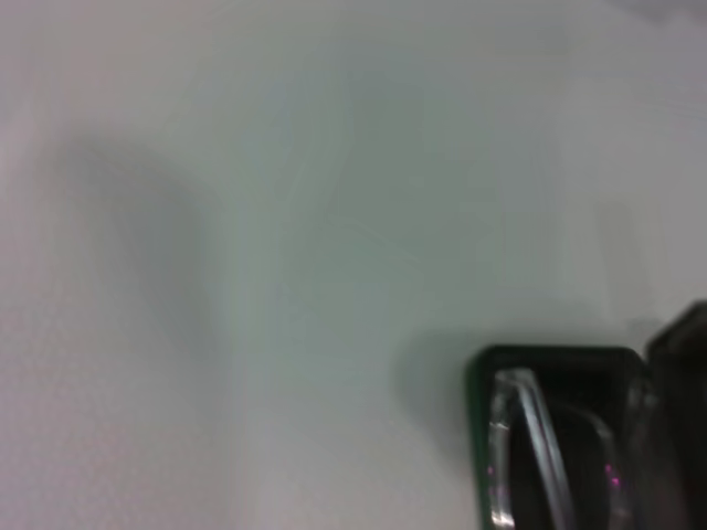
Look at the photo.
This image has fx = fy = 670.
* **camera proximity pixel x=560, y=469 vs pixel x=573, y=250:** pixel x=560, y=469
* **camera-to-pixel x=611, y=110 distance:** 12 inches
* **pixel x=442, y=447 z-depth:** 10 inches
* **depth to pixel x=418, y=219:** 11 inches
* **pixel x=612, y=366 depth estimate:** 10 inches
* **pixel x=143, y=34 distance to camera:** 11 inches
